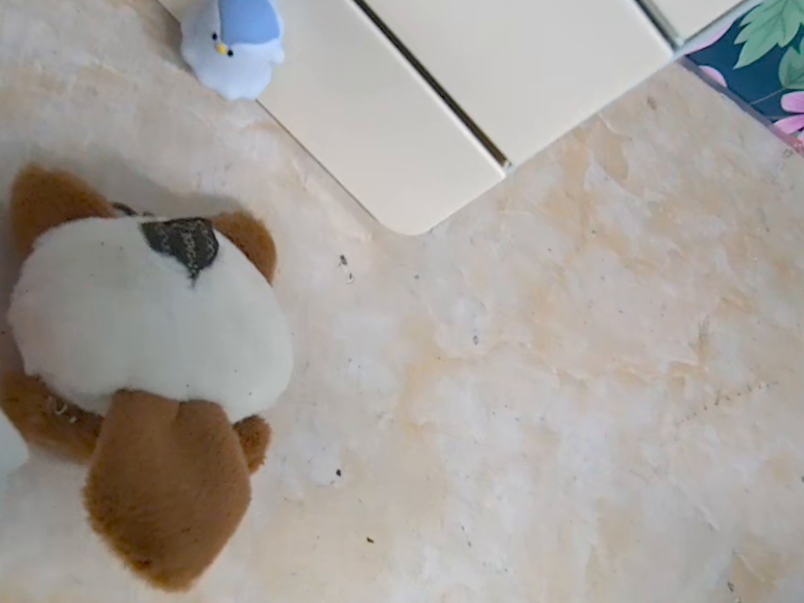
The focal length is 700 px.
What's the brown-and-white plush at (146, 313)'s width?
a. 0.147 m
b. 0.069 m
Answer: b. 0.069 m
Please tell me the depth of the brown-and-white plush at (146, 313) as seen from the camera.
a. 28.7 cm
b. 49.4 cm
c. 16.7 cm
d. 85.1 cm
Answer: c. 16.7 cm
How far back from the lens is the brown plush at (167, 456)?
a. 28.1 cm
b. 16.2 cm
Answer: b. 16.2 cm
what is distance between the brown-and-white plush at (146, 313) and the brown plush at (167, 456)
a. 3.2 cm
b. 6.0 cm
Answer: a. 3.2 cm
